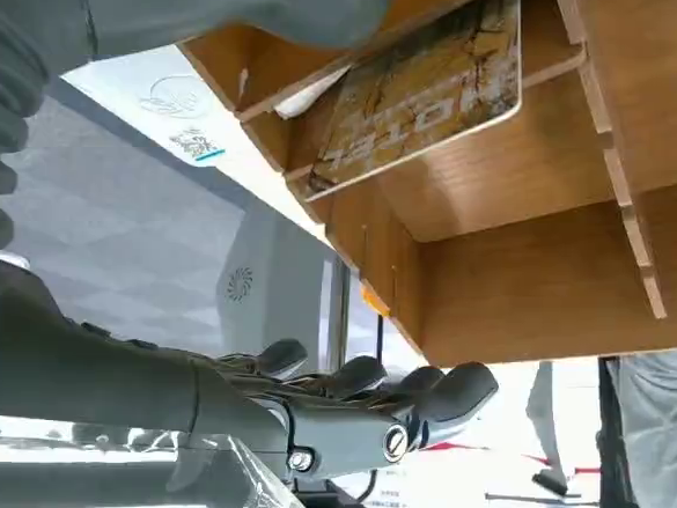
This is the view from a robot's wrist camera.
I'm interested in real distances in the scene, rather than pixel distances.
Measure the straight-line distance from the point at (x=302, y=137) to the point at (x=426, y=252).

roughly 3.9 in

Say whether the point at (x=302, y=137) sits closer to the lens than the point at (x=399, y=148) does. (yes/no)

no

Which one's nearer, the point at (x=285, y=277) or the point at (x=530, y=26)?

the point at (x=530, y=26)

